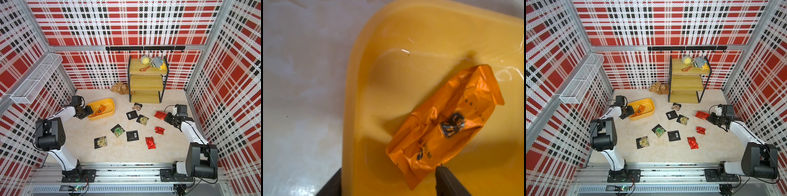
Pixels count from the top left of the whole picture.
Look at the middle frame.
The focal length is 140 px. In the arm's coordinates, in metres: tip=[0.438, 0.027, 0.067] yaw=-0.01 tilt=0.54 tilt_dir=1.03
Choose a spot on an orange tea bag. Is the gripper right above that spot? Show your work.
Orange tea bag: pixel (444, 122)
Going straight down, the gripper lands at: (378, 148)
Gap right in the image ≈ 0.060 m
Gap up in the image ≈ 0.025 m
Image right, in the arm's axes = (cos(yaw), sin(yaw)) = (cos(-0.01), sin(-0.01)) = (1.000, -0.010)
Image up, in the arm's axes = (-sin(yaw), cos(yaw)) = (0.010, 1.000)
Move = gap right * image right + gap up * image up = 0.060 * (1.000, -0.010) + 0.025 * (0.010, 1.000) = (0.060, 0.024) m
New position = tip + move = (0.438, 0.027) + (0.060, 0.024) = (0.498, 0.051) m
Distance to move = sqrt(0.060^2 + 0.024^2) = 0.065 m
Lined up (within 0.02 m)? 0.065 >= 0.02, so no
